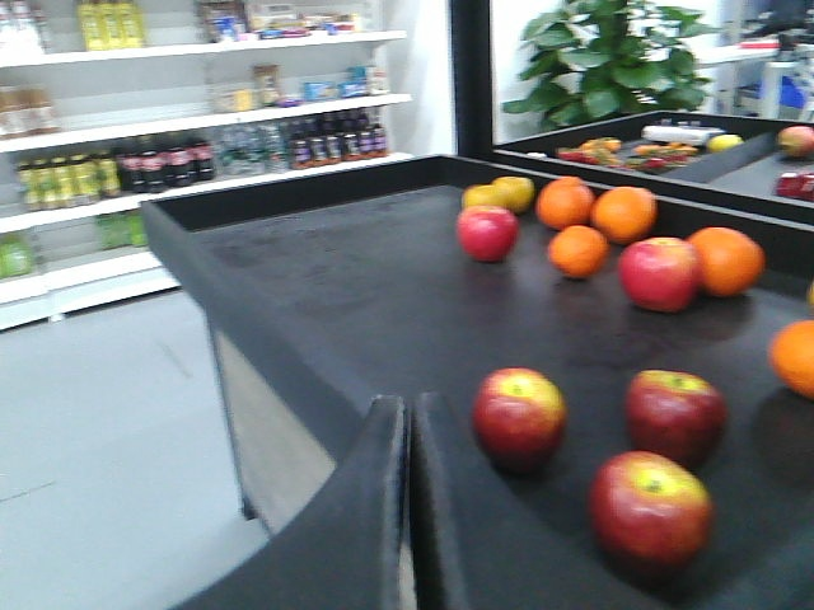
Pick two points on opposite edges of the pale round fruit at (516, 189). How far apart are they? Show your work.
Real size ≈ 7.5 cm
Opposite edges: (507, 175), (528, 207)
Size in the image = √((528 - 507)² + (207 - 175)²) = 38 px
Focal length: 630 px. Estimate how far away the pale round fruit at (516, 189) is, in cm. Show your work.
Depth = focal length · real size / size in the image = 630 · 7.5 / 38 = 124.3 cm
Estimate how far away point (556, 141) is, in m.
1.708
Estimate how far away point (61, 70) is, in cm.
265.2
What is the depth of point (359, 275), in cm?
98.7
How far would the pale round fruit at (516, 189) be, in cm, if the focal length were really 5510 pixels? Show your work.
Depth = focal length · real size / size in the image = 5510 · 7.5 / 38 = 1087.5 cm
